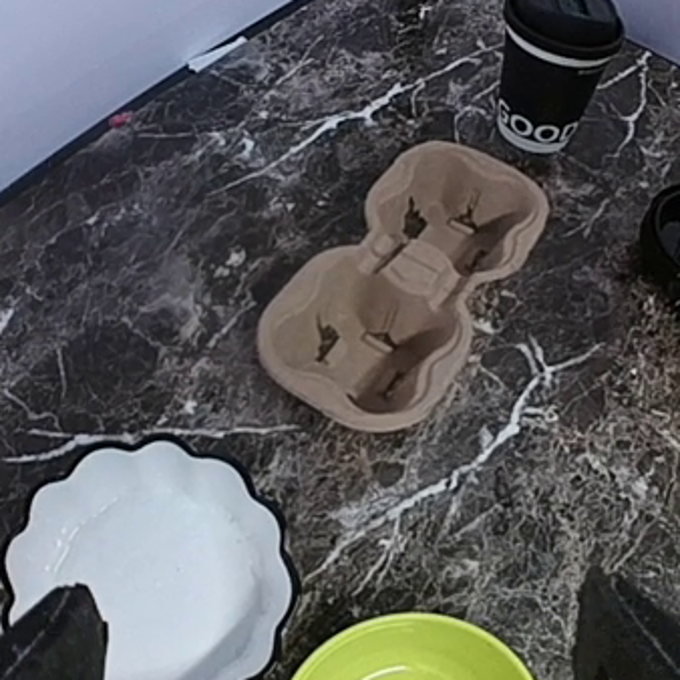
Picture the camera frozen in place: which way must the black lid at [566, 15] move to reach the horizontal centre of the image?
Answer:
Left
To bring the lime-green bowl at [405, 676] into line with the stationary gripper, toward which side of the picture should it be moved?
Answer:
Left
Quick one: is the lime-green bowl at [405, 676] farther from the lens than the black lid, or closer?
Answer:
Closer
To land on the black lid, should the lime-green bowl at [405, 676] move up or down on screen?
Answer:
Up
